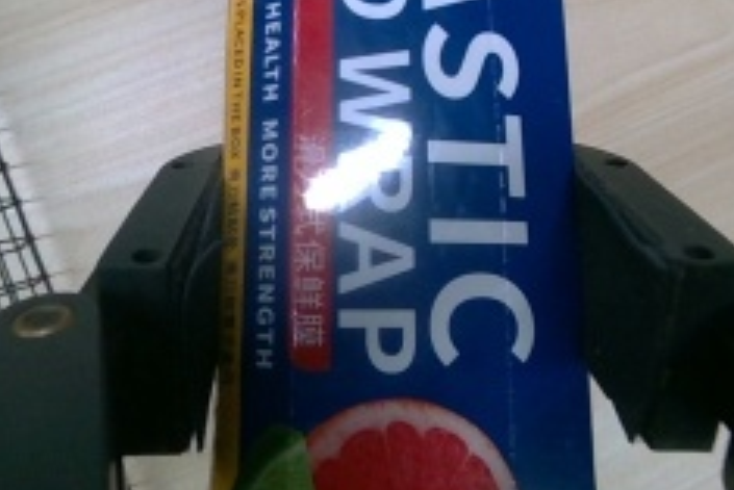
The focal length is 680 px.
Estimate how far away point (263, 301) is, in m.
0.080
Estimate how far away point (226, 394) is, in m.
0.080
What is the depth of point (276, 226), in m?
0.082
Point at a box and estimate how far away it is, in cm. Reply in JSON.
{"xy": [404, 401], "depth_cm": 7.8}
